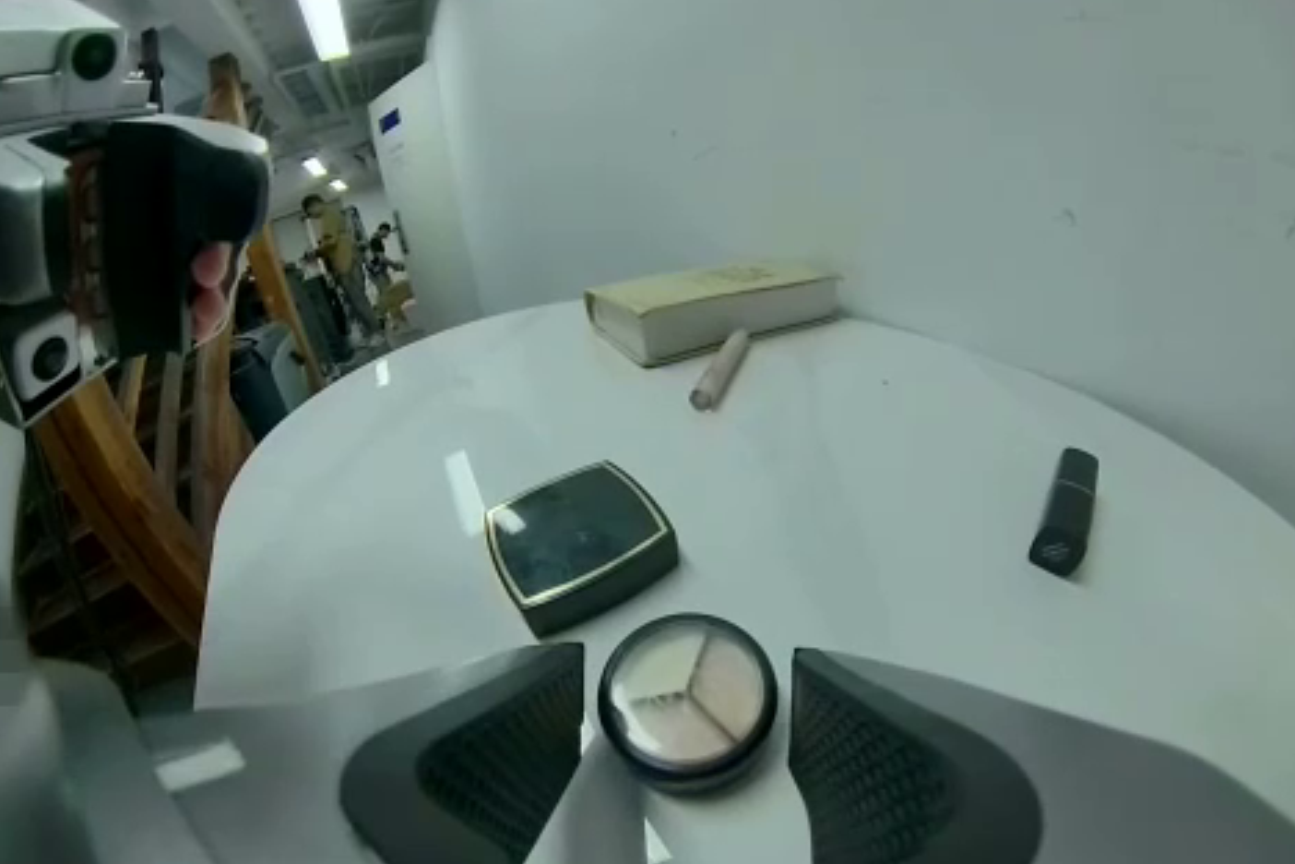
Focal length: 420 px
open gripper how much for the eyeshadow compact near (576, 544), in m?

0.067

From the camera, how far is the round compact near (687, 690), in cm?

10.8

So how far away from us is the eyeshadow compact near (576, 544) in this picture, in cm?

15.4

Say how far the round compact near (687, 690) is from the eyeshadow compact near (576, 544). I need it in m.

0.070

